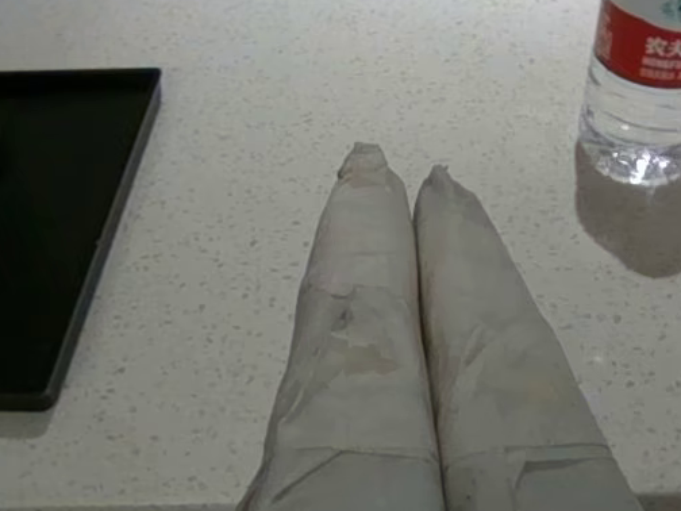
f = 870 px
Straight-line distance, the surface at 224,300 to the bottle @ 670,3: 0.233 m.
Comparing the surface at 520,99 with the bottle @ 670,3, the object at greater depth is the surface at 520,99.
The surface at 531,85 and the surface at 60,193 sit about 0.268 m from each other.
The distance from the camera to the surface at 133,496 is 0.327 m.
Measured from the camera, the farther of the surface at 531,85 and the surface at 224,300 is the surface at 531,85.
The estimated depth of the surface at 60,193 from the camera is 0.450 m.
